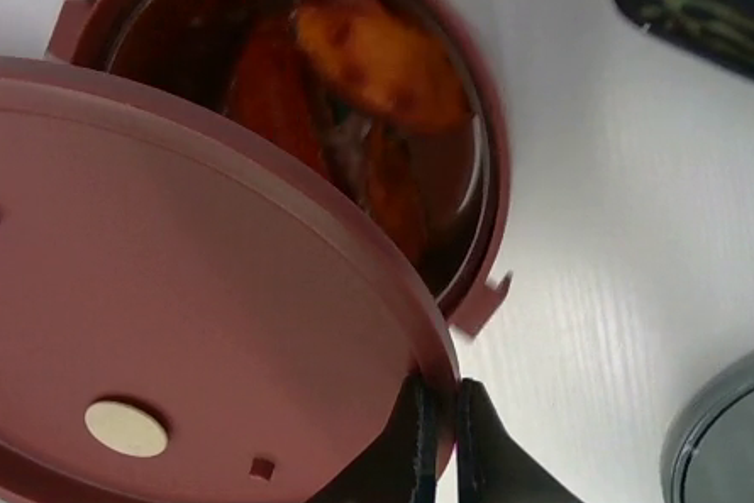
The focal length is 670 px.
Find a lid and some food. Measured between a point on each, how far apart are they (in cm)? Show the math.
Lid: at (156, 317), depth ≈ 14.2 cm
Food: at (375, 56), depth ≈ 25.5 cm
Difference in the image plane ≈ 10.5 cm
Depth difference = 25.5 − 14.2 = 11.3 cm
Distance = √(difference in the image plane² + depth difference²) = √(10.5² + 11.3²) = 15.4 cm
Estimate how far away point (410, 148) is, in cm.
27.7
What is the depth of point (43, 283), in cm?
14.0
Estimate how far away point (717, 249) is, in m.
0.289
